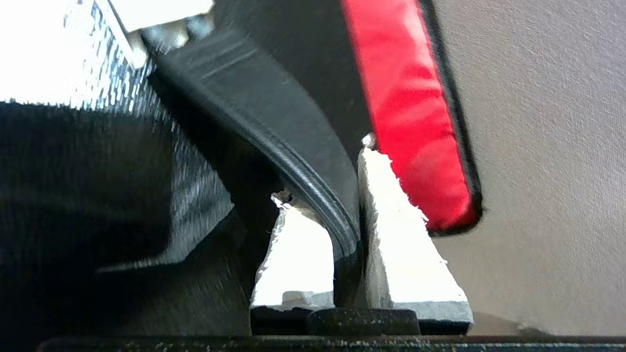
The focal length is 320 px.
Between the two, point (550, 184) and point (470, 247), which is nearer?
point (550, 184)

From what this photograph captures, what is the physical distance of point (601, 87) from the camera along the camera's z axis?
7.59 inches

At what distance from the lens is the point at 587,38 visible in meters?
0.19

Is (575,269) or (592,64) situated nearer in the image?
(592,64)

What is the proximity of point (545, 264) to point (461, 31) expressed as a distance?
21.3 centimetres

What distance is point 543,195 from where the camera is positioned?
9.74 inches

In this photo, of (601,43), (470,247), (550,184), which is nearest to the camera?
(601,43)

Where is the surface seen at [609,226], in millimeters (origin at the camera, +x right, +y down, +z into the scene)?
(216, 36, 228)

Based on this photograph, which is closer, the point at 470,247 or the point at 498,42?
the point at 498,42

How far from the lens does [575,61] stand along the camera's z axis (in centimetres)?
19.5

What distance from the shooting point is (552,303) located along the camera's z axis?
29.1cm

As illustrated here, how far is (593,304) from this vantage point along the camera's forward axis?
0.27m

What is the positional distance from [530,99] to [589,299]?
0.611 feet

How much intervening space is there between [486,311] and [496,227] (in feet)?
0.40

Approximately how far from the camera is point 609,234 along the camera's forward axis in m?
0.23

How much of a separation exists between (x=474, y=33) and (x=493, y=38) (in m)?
0.01

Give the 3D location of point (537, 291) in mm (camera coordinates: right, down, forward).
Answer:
(211, 108, 295)

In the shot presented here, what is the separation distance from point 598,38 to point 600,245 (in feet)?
0.51

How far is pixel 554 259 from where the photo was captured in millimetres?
268

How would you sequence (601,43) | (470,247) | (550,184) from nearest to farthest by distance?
(601,43)
(550,184)
(470,247)

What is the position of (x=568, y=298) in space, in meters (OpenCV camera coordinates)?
(0.226, 0.108, 0.278)

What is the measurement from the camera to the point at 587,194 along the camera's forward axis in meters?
0.23

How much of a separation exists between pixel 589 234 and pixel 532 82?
0.419 feet
